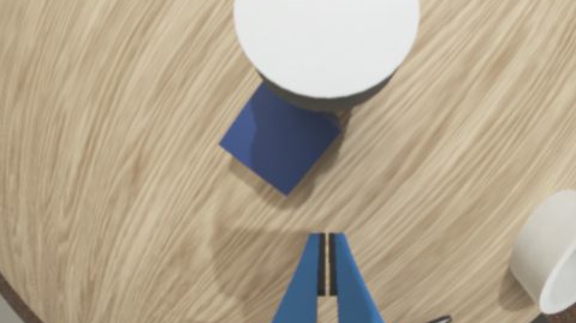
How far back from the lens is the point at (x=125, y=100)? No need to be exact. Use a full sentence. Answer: By my estimate, the point at (x=125, y=100) is 16cm from the camera.
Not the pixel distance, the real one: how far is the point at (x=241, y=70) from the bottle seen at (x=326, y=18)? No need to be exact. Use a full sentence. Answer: Measured point to point, the point at (x=241, y=70) and the bottle seen at (x=326, y=18) are 12cm apart.
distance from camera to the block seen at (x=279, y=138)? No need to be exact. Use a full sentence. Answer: From the lens, the block seen at (x=279, y=138) is about 11cm away.
